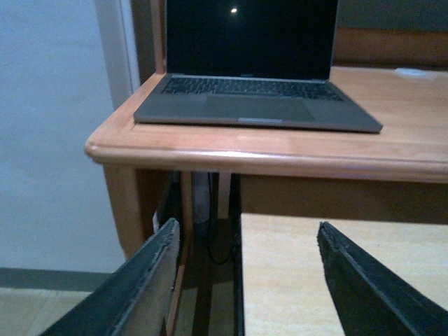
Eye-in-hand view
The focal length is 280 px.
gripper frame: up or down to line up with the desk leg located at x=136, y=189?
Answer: down
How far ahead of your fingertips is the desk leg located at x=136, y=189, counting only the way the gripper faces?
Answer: 201 millimetres
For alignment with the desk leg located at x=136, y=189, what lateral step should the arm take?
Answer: left by 113 millimetres
